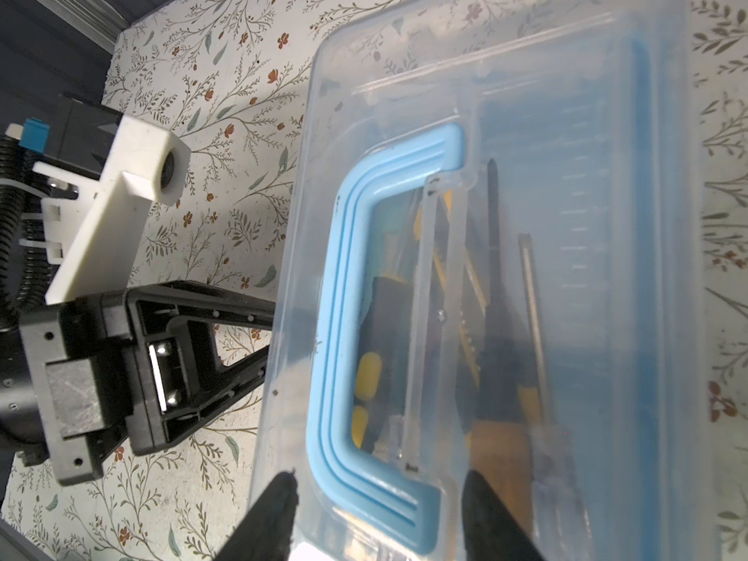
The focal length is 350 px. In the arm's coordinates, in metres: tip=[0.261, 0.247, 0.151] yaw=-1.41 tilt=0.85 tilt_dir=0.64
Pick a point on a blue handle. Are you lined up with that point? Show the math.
Blue handle: at (361, 483)
Going straight down, the gripper lands at: (483, 435)
Offset right in the image ≈ -0.017 m
Offset up in the image ≈ -0.004 m
Image right, in the arm's axes = (cos(yaw), sin(yaw)) = (cos(-1.41), sin(-1.41)) = (0.160, -0.987)
Image up, in the arm's axes = (-sin(yaw), cos(yaw)) = (0.987, 0.160)
Move = offset right × image right + offset up × image up = -0.017 × (0.160, -0.987) + (-0.004) × (0.987, 0.160) = (-0.007, 0.016) m
Goal = tip + move = (0.261, 0.247) + (-0.007, 0.016) = (0.254, 0.263) m
Length of the move = √((-0.007)² + 0.016²) = 0.017 m
Lined up (within 0.02 m)? 0.017 < 0.02, so yes
